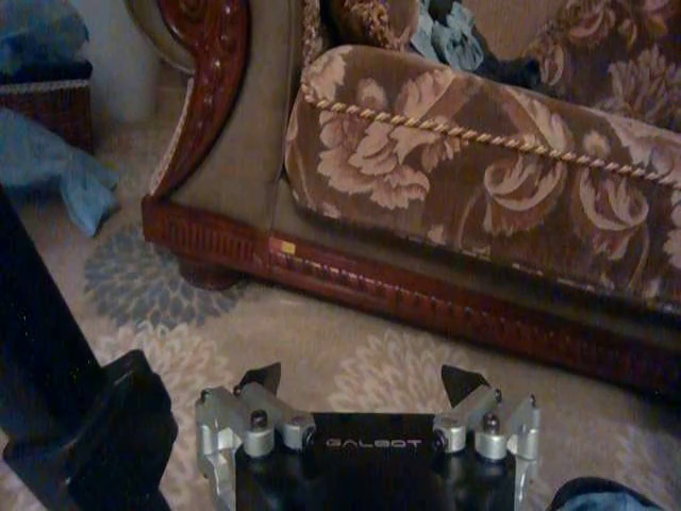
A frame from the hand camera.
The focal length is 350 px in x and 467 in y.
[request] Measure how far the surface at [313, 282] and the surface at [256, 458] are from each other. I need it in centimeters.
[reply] The actual distance between the surface at [313, 282] and the surface at [256, 458] is close to 64 centimetres.
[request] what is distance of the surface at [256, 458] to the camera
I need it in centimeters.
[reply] The camera sees the surface at [256, 458] at a depth of 13 centimetres.
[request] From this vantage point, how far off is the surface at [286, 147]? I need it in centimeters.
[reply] Relative to the camera, the surface at [286, 147] sits at a depth of 62 centimetres.
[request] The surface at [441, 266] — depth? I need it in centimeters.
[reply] The surface at [441, 266] sits 74 centimetres from the camera.
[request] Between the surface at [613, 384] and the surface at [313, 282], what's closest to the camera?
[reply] Of the two, the surface at [613, 384] and the surface at [313, 282], the one nearest the camera is the surface at [313, 282].
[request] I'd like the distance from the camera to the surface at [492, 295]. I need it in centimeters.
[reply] Relative to the camera, the surface at [492, 295] sits at a depth of 77 centimetres.
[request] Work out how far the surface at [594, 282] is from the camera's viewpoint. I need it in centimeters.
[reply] From where the picture was taken, the surface at [594, 282] is about 63 centimetres away.
